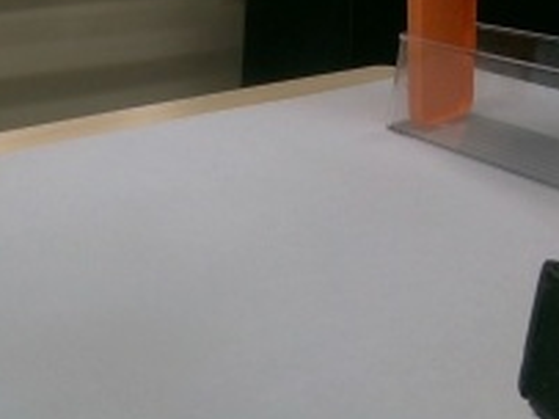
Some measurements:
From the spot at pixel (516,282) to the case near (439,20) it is 250 millimetres.
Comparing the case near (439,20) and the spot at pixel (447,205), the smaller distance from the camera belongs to the spot at pixel (447,205).
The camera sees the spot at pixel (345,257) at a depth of 322 millimetres.
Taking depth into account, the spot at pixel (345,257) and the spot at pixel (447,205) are 100 millimetres apart.
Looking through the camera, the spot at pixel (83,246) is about 305 millimetres away.
